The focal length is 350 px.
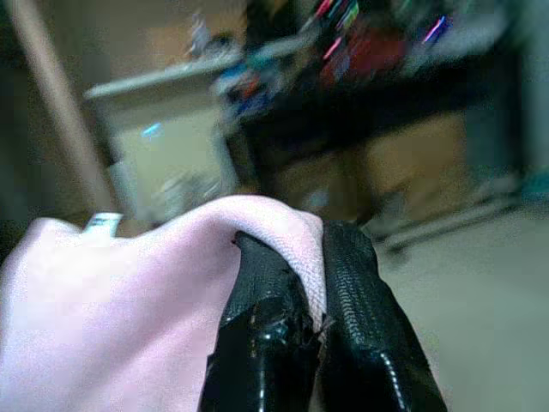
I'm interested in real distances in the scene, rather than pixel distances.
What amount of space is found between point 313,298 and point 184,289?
4.9 centimetres

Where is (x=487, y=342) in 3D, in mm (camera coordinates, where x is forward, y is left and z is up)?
(886, -541, -355)

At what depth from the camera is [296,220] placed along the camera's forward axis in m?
0.08

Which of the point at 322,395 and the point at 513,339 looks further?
the point at 513,339

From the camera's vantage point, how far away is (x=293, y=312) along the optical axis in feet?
0.21

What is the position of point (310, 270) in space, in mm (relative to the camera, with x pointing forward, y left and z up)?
(70, -7, -14)

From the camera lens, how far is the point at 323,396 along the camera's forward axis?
0.256 feet

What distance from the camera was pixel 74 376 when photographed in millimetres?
108

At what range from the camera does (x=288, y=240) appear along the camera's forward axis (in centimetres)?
7.7

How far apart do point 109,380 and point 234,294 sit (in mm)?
62

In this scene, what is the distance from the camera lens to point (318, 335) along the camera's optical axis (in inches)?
2.64

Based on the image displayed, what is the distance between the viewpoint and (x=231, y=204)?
0.326 ft

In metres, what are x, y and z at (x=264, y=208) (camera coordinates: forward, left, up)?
(0.093, 0.003, -0.002)

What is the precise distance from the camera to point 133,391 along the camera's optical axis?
0.10m

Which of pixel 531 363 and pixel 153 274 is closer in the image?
pixel 153 274

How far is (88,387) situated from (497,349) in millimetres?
1037

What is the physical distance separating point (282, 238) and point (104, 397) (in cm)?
7.5

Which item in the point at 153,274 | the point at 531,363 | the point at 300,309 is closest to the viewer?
the point at 300,309

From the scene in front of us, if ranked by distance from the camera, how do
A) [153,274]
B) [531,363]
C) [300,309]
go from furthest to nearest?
[531,363] > [153,274] > [300,309]

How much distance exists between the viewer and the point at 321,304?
2.65 inches

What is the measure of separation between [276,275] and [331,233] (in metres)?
0.02
